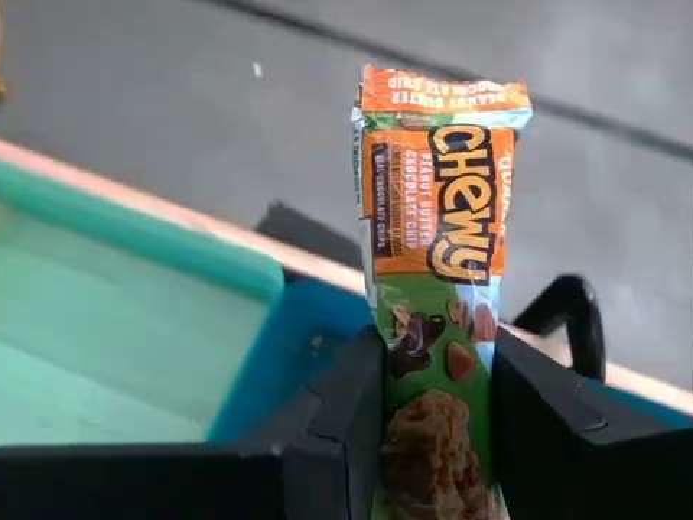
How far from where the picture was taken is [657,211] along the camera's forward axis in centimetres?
133.9

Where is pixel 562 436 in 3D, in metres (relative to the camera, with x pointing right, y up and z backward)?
(0.029, -0.024, -0.060)

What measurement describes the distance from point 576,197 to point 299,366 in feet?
4.24

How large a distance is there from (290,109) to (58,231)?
1.20 m

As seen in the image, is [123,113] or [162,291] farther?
[123,113]

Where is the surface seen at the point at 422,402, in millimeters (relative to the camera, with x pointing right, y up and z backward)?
(14, -26, -84)

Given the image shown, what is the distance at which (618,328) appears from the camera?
1175 millimetres

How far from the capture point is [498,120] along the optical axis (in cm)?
9.2

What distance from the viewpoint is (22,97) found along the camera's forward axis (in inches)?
57.21

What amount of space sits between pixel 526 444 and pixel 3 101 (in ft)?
5.83

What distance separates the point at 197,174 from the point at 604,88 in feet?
4.53

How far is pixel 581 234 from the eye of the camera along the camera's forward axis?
1297 millimetres

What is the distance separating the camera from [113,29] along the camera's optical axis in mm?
1603

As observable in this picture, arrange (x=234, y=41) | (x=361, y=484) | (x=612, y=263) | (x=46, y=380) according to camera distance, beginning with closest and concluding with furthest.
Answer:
(x=361, y=484), (x=46, y=380), (x=612, y=263), (x=234, y=41)

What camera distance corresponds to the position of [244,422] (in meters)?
0.27

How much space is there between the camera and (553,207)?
1.34 meters

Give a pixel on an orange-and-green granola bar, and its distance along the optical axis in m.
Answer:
(438, 188), 0.089 m

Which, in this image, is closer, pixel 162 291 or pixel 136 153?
pixel 162 291
